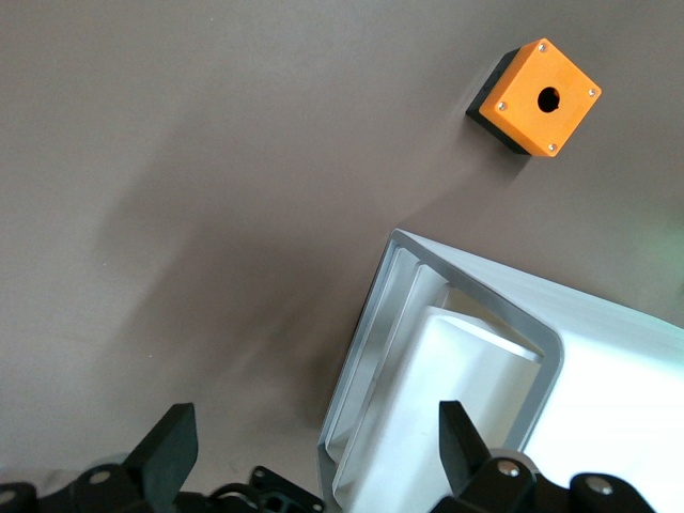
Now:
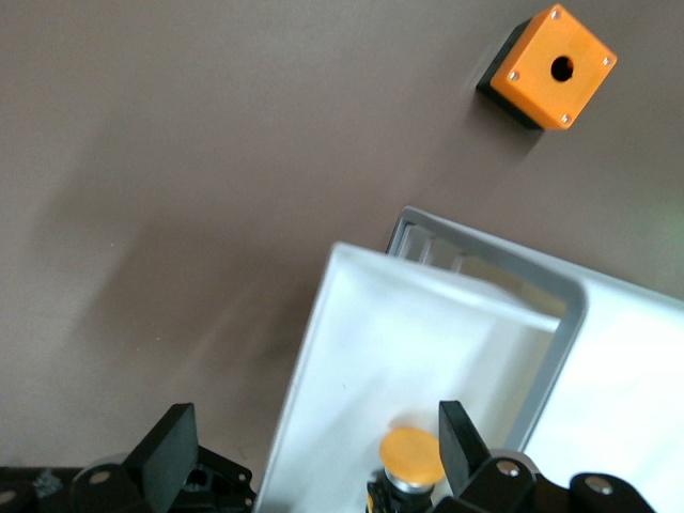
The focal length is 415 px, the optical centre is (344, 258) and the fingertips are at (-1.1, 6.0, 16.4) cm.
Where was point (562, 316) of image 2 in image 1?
[543, 358]
